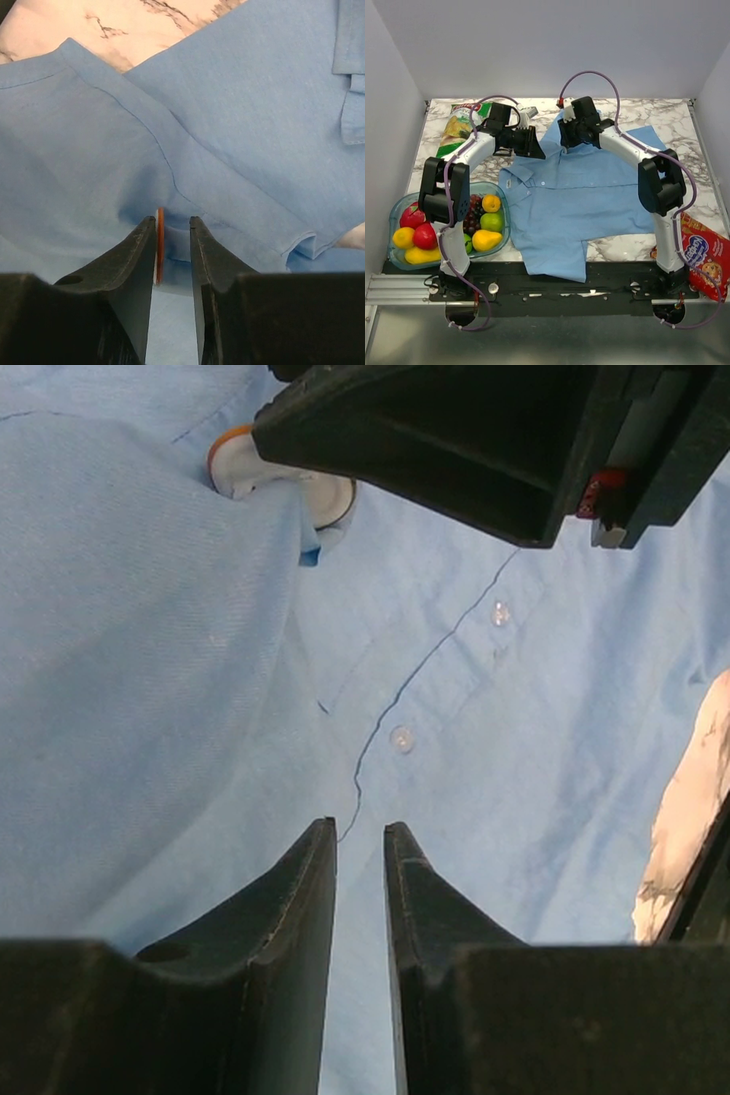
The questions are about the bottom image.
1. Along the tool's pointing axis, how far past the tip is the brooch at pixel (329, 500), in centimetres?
9.5
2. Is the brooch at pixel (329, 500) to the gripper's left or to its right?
left
